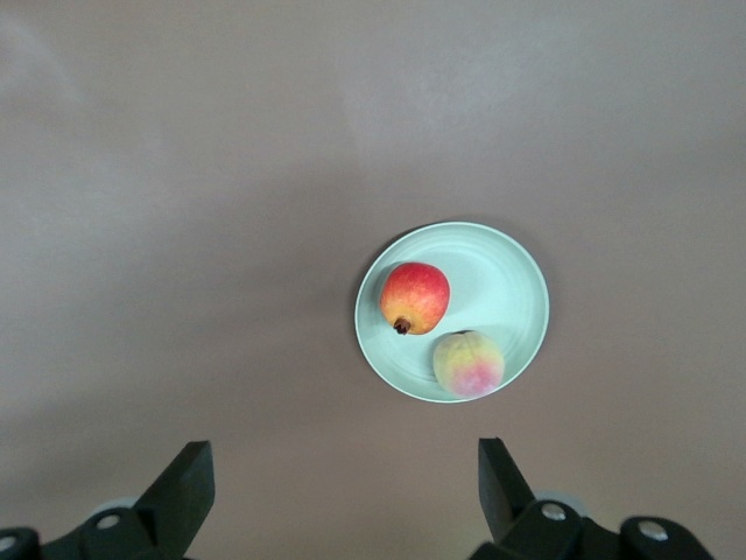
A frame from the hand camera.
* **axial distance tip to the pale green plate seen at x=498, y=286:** 14.6 in.
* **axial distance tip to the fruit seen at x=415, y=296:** 11.6 in.
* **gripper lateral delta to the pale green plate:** Right by 6.2 in.
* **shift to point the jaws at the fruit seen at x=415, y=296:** Right by 2.1 in, up by 0.4 in.
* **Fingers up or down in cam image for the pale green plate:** Up.
